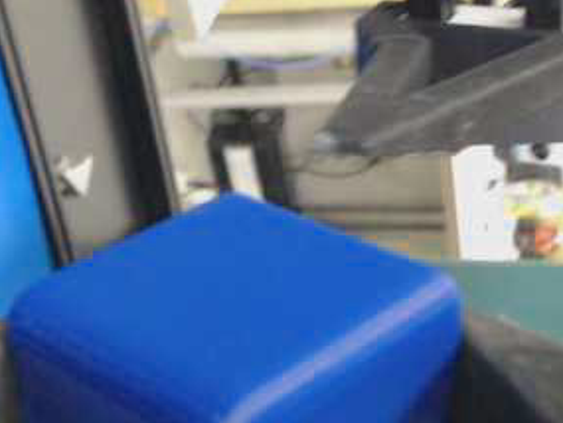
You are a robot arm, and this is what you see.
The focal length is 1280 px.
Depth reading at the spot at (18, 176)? 69.9 cm, roughly.
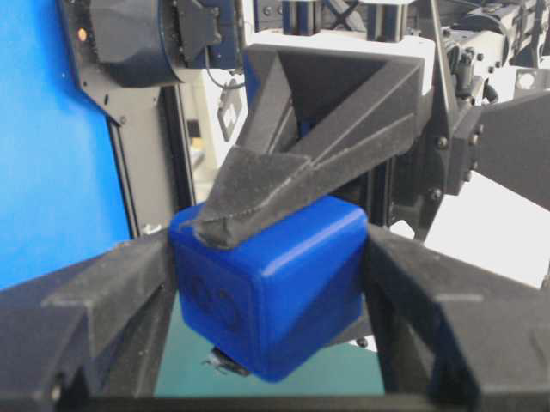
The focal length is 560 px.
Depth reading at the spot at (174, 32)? 53.5 cm, roughly.
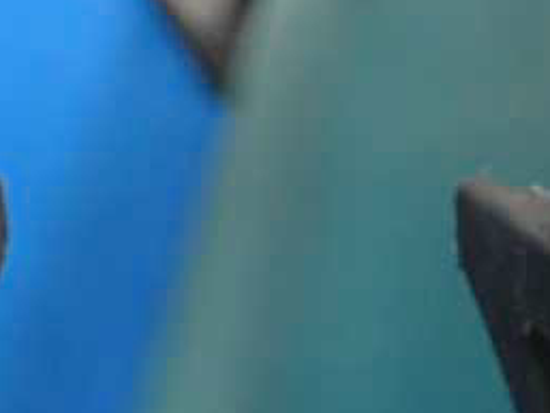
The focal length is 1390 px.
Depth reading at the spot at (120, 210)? 72.4 cm, roughly.
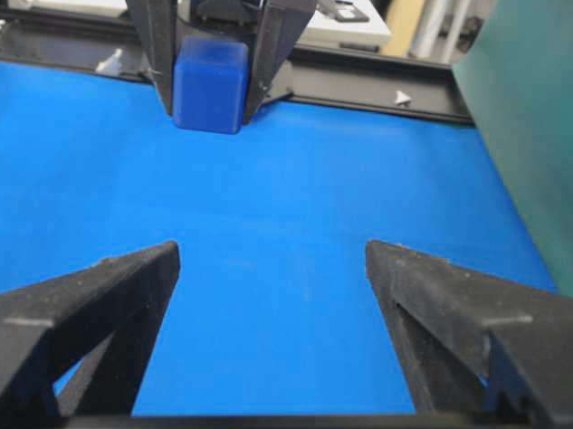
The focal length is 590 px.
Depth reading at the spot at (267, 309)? 50.3 cm, roughly.
